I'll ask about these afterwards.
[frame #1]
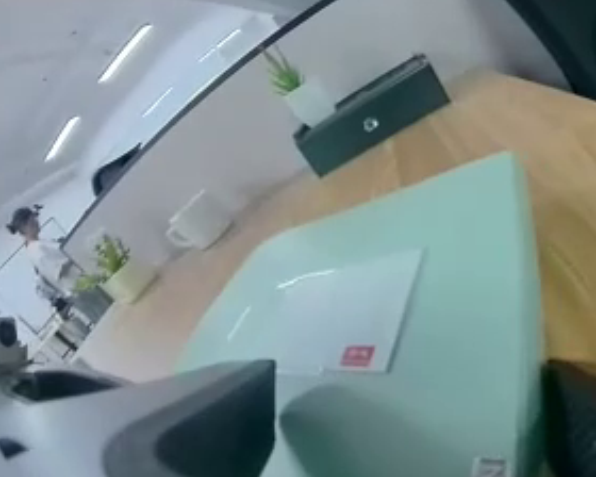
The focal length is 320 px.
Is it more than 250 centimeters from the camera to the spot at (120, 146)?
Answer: Yes.
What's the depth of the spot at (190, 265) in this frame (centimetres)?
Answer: 65.0 centimeters.
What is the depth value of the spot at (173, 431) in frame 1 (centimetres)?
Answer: 6.0 centimeters.
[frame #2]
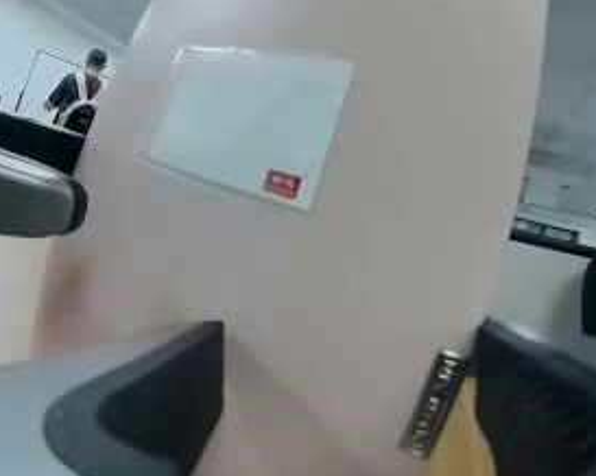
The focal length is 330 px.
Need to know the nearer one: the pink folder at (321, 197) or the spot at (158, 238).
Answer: The pink folder at (321, 197).
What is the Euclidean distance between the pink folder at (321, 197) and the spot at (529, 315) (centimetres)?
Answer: 64.6 centimeters.
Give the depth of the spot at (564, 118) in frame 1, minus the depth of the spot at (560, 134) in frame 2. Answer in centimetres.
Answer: -365.6 centimeters.
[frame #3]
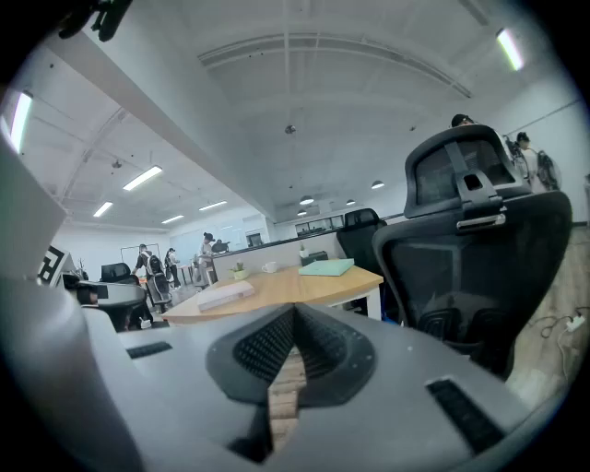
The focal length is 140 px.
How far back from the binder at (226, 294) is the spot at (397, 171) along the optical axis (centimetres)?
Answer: 395.6 centimeters.
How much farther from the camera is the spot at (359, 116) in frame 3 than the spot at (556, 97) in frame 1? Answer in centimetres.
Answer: 228.4 centimeters.
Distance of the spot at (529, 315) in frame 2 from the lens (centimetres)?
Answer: 55.0 centimeters.
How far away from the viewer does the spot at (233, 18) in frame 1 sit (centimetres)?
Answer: 407.8 centimeters.
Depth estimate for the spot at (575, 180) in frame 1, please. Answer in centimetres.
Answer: 14.1 centimeters.
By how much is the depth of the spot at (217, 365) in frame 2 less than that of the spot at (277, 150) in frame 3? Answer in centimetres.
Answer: 328.3 centimeters.
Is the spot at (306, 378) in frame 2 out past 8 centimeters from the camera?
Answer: Yes.
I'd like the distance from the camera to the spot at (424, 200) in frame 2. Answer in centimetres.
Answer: 8.8 centimeters.
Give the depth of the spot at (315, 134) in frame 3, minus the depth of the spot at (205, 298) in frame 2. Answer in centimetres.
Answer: 288.8 centimeters.
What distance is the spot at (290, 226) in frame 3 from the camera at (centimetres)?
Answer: 611.6 centimeters.
